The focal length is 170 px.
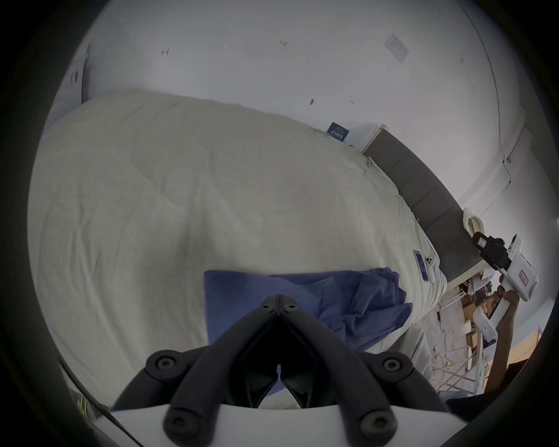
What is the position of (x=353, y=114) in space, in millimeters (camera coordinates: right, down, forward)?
(544, -819, 981)

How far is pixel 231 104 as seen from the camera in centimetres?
73.9

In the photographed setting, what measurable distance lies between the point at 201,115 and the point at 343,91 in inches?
36.62

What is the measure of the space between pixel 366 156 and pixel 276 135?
0.88m

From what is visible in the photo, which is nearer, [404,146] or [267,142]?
[267,142]

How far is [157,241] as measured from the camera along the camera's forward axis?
20.3 centimetres

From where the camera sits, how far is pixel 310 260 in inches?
12.40

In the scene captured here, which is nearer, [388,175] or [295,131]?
[295,131]

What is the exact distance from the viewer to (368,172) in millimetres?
844

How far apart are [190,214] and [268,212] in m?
0.15

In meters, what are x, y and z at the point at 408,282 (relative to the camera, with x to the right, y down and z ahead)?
(0.436, 0.198, 0.431)

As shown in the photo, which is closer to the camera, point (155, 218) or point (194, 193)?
point (155, 218)

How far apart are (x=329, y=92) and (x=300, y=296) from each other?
1.19 m

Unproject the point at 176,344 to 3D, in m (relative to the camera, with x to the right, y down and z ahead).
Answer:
(-0.127, 0.147, 0.141)

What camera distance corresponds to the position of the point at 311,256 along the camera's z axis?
32.2cm

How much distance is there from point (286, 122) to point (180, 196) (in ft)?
2.60

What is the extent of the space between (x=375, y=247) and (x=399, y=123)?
1367mm

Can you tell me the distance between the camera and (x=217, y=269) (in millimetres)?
225

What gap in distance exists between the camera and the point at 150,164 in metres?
0.27

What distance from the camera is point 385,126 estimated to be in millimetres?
981

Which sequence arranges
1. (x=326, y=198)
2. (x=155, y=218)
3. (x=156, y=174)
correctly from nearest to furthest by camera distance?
(x=155, y=218) → (x=156, y=174) → (x=326, y=198)

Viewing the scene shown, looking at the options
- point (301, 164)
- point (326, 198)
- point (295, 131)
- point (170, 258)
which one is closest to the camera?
point (170, 258)

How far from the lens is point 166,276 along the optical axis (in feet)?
0.60
